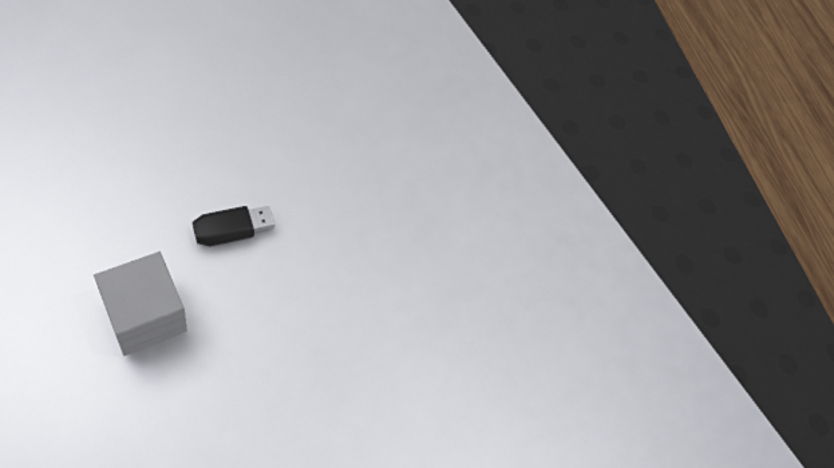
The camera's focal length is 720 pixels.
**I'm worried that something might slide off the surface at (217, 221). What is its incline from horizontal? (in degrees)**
1

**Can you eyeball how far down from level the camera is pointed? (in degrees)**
59

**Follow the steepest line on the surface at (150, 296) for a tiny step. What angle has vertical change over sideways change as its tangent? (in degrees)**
0

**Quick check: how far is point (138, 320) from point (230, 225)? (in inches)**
3.0

